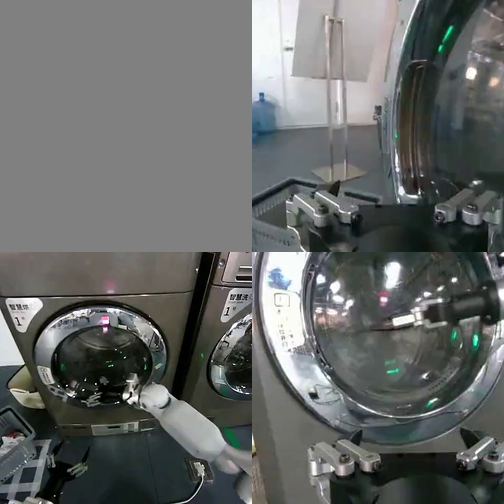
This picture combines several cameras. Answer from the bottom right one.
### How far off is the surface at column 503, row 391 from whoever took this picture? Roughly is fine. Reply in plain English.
Roughly 23 inches from the viewpoint.

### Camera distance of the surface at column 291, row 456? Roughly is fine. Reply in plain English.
Roughly 19 inches.

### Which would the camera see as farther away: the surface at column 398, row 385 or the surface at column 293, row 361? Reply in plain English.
The surface at column 398, row 385.

